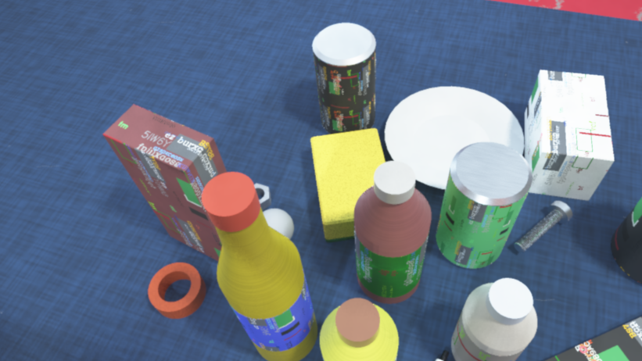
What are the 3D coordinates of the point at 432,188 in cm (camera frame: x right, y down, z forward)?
(12.2, 0.9, 54.8)

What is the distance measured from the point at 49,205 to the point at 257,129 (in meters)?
0.252

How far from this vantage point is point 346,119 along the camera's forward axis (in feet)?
1.859

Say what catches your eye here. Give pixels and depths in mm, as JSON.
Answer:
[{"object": "bottle", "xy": [391, 234], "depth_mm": 379}, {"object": "bolt", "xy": [545, 225], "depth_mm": 491}]

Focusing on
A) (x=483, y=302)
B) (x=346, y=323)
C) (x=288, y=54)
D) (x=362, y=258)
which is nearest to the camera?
(x=346, y=323)

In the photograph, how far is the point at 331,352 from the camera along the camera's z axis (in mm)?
353

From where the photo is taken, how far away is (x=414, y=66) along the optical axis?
0.663 meters

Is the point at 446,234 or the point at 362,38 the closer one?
the point at 446,234

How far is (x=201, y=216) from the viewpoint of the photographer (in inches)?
17.09

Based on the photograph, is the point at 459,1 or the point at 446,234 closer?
the point at 446,234

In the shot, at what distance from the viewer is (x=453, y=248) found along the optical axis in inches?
18.52

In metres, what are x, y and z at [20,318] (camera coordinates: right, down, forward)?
(-0.295, 0.136, 0.499)

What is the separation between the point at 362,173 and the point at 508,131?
0.607 feet

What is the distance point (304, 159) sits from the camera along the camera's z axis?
0.586 meters

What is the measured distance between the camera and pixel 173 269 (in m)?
0.494

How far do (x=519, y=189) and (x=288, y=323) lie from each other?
0.685 ft

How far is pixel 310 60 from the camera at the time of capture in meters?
0.686

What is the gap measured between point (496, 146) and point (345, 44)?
19.1 cm
